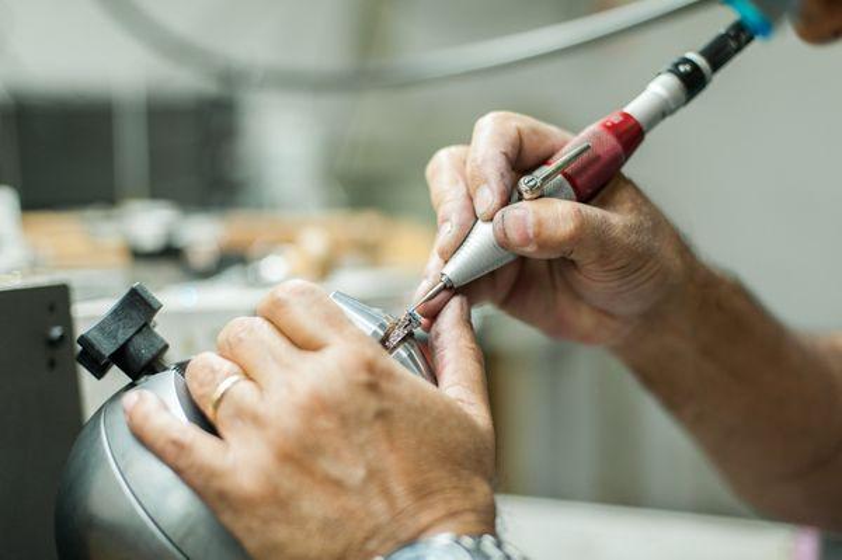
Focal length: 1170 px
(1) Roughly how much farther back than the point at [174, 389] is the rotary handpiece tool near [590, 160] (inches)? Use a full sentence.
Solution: The rotary handpiece tool near [590, 160] is farther from the camera than the point at [174, 389] by 2.8 inches.
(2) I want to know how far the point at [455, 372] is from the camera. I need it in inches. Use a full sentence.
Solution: The depth at the point at [455, 372] is 15.0 inches.
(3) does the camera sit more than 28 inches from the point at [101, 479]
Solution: No.
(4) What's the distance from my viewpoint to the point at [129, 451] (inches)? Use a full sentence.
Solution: From the lens, the point at [129, 451] is about 13.5 inches away.
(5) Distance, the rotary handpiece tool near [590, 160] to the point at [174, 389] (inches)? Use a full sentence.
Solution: The point at [174, 389] lies at a distance from the rotary handpiece tool near [590, 160] of about 6.8 inches.
